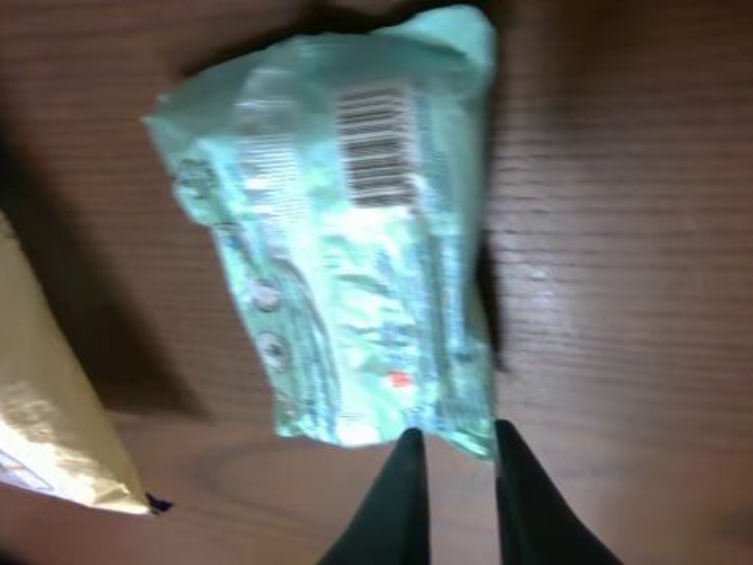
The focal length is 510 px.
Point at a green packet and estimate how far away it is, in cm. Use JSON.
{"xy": [317, 138], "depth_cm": 10.2}
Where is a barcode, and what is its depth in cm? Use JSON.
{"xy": [374, 118], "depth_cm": 9.9}
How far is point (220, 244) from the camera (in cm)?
12.1
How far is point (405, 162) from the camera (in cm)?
10.2
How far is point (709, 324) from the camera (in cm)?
14.2
